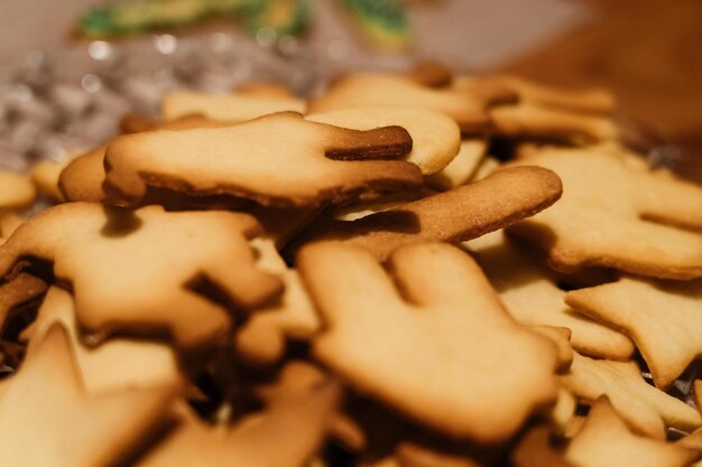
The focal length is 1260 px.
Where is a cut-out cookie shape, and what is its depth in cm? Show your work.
Location: (262, 161)
Edges: (105, 164), (415, 166)
Span in the image = √((415 - 105)² + (166 - 164)²) = 310 px
Physical span ≈ 6.5 cm
Distance = focal length · physical span / span in the image = 1260 · 6.5 / 310 = 26.4 cm
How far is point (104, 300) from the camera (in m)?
0.250
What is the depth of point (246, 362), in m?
0.239
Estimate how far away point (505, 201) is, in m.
0.275
